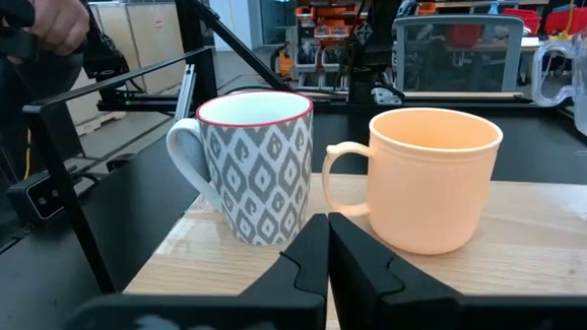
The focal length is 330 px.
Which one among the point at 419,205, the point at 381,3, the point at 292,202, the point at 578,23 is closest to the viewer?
the point at 419,205

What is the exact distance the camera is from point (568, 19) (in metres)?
2.076

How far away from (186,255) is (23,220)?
248 millimetres

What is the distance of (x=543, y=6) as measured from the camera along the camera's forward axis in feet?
10.375

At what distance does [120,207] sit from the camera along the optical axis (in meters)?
0.394

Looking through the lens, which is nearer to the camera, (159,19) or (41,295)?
(41,295)

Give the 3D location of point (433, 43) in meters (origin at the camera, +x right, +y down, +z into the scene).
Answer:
(0.537, -0.468, 1.264)

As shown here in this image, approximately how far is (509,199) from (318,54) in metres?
2.110

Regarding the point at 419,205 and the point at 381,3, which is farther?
the point at 381,3

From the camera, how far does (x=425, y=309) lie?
0.042 m

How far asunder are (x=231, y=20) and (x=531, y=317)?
5266 millimetres

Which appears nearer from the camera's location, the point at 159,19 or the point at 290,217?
the point at 290,217

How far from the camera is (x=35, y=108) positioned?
156 mm

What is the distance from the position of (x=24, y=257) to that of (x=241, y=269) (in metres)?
0.242

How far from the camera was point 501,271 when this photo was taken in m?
0.223

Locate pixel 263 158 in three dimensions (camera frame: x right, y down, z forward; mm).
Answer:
(-19, -4, 214)

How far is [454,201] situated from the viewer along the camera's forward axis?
0.691ft

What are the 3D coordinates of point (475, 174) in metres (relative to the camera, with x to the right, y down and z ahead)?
(0.113, 0.006, 0.202)

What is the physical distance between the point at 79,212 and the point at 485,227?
29.0 centimetres

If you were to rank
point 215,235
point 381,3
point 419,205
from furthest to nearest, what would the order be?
1. point 381,3
2. point 215,235
3. point 419,205

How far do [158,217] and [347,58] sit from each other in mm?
474

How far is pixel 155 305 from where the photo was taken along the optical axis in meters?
0.034

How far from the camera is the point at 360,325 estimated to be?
68 mm
